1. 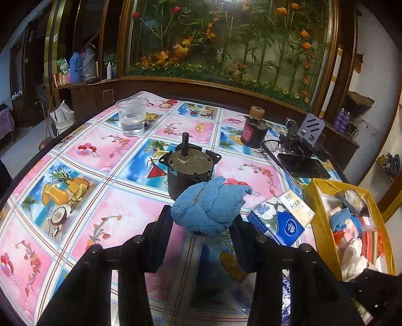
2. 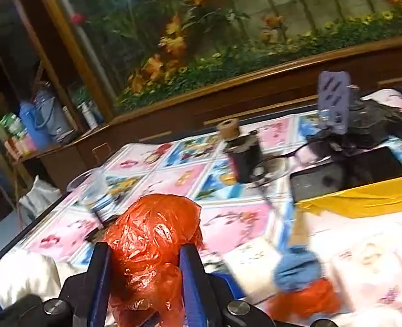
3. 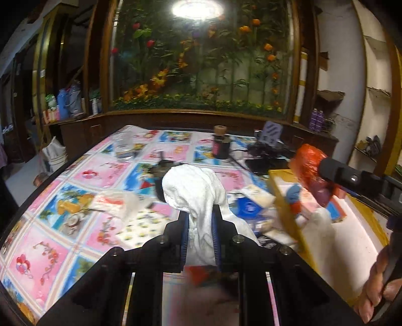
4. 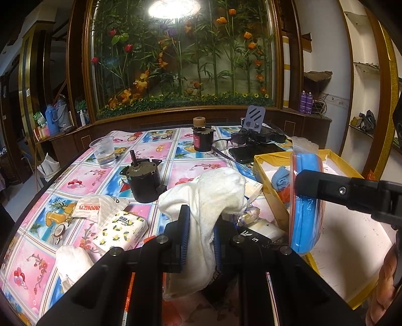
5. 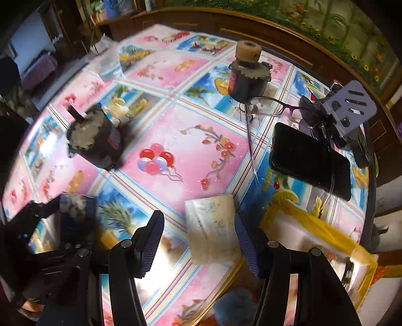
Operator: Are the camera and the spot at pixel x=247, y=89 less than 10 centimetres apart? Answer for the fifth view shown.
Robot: No
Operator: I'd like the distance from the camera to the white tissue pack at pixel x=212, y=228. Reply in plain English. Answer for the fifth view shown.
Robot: Along the camera's viewing axis, the white tissue pack at pixel x=212, y=228 is 13.8 centimetres out.
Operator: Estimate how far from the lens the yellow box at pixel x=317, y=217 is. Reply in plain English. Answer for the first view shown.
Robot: The yellow box at pixel x=317, y=217 has a depth from the camera of 18.8 centimetres.
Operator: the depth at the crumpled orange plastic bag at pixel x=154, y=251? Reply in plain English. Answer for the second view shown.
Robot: The depth of the crumpled orange plastic bag at pixel x=154, y=251 is 11.5 centimetres.
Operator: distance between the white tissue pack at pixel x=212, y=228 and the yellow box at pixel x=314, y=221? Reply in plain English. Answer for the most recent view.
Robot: A straight line from the white tissue pack at pixel x=212, y=228 to the yellow box at pixel x=314, y=221 would be 10.3 centimetres long.
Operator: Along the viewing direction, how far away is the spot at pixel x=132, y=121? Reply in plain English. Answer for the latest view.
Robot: The distance from the camera to the spot at pixel x=132, y=121 comes out to 20.7 centimetres.
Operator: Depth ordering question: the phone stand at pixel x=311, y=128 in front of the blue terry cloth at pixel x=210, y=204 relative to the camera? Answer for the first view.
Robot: No
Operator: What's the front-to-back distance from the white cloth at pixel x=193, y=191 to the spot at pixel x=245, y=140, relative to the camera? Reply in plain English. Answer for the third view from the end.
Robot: The additional distance from the camera to the spot at pixel x=245, y=140, beyond the white cloth at pixel x=193, y=191, is 51.2 centimetres.
